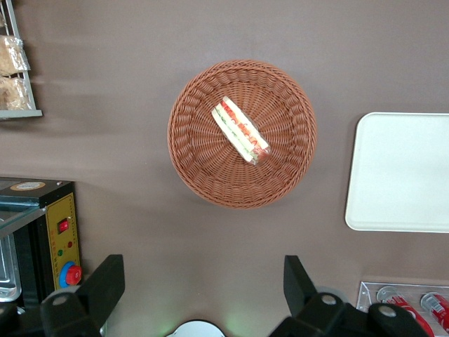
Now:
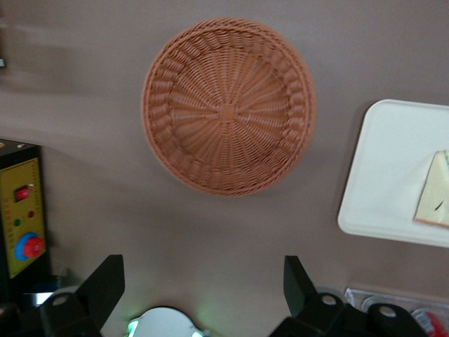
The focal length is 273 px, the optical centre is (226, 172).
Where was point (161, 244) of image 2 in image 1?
[189, 260]
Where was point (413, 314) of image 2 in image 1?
[424, 298]
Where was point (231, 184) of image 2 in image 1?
[249, 198]
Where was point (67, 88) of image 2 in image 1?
[98, 129]
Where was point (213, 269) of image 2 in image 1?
[238, 279]
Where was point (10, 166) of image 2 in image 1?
[54, 202]
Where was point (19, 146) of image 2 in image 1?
[58, 183]
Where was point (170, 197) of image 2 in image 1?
[194, 216]
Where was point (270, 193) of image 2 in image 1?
[283, 202]
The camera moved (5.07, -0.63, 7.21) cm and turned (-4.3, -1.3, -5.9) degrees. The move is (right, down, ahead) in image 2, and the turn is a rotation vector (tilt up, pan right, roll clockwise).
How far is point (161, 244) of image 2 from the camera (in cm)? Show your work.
In image 1: (189, 260)
Lens distortion: small
Corrected for the turn = (189, 260) rotated by (4.3, 1.3, 5.9) degrees = (188, 234)
Disparity in x = 188 − 161 = 27 px
Pixels from centre = 188 − 226 = -38 px
Depth = (focal length × move right − pixels from centre × move ahead) ÷ disparity = (273 × 5.07 − (-38) × 7.21) ÷ 27 = (1384.11 − (-273.98)) ÷ 27 = 1658.09 ÷ 27 = 61.4 cm
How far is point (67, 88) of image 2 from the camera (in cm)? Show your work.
In image 1: (98, 129)
Lens distortion: small
Corrected for the turn = (98, 129) rotated by (4.3, 1.3, 5.9) degrees = (110, 96)
Disparity in x = 110 − 67 = 43 px
Pixels from centre = 110 − 226 = -116 px
Depth = (focal length × move right − pixels from centre × move ahead) ÷ disparity = (273 × 5.07 − (-116) × 7.21) ÷ 43 = (1384.11 − (-836.36)) ÷ 43 = 2220.47 ÷ 43 = 51.6 cm
